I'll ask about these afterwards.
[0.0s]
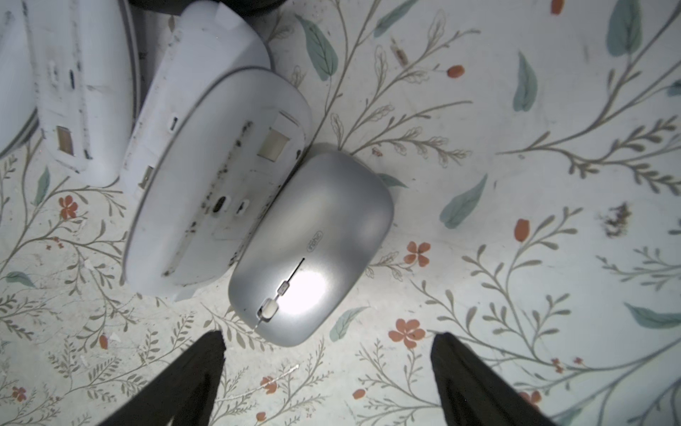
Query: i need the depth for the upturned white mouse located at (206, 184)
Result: 0.095 meters.
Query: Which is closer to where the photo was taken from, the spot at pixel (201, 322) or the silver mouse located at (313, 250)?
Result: The silver mouse located at (313, 250).
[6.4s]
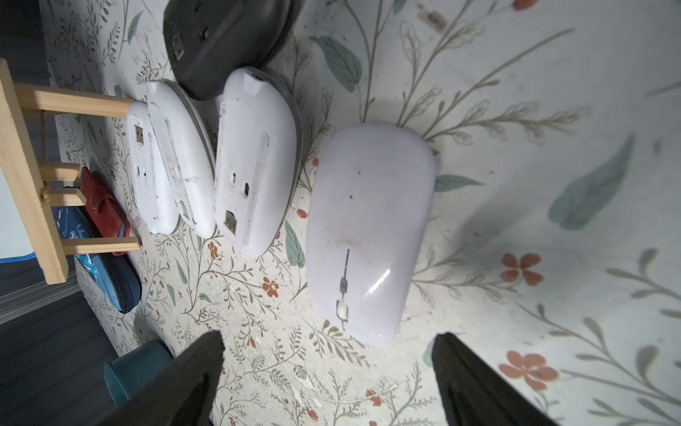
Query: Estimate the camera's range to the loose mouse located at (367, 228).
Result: 0.107 meters.
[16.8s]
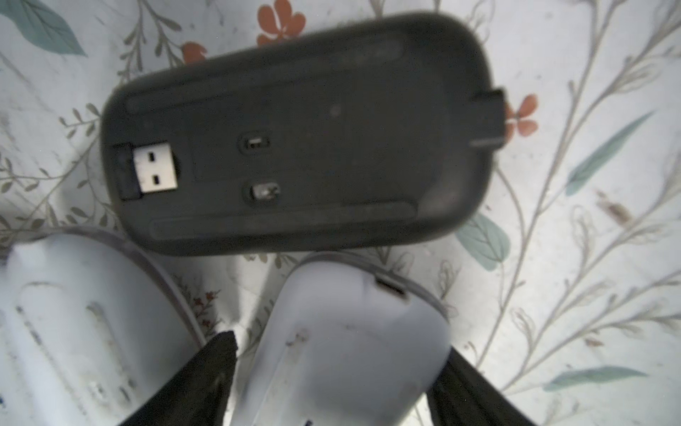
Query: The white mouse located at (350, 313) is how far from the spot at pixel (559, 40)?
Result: 0.096 meters.
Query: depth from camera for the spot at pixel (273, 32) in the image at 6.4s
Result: 0.104 meters.
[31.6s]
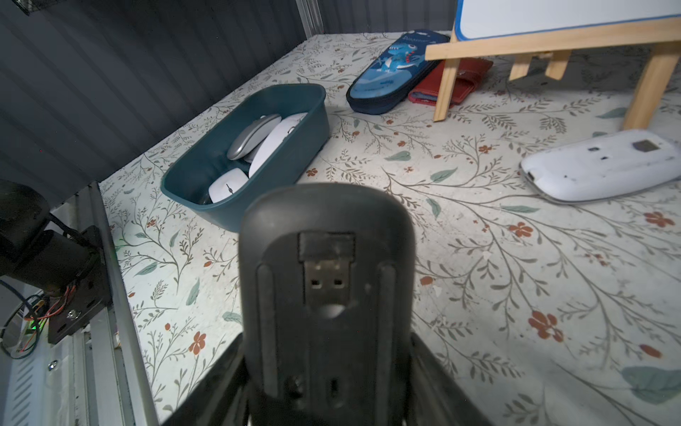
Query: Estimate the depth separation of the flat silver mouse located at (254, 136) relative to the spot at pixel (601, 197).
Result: 0.173 meters.
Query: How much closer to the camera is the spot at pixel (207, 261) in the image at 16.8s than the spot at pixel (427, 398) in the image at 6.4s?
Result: 0.042 meters.
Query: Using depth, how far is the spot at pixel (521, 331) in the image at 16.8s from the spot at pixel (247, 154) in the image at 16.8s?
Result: 0.114 meters.
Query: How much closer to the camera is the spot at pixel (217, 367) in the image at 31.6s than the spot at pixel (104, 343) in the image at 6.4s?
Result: 0.628 meters.
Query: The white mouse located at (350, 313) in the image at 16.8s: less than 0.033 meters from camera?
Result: No.
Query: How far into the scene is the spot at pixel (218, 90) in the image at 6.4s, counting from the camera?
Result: 0.149 meters.
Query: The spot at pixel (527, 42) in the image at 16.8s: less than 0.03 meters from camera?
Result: No.
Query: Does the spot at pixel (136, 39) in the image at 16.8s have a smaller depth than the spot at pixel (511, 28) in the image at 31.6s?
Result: Yes.
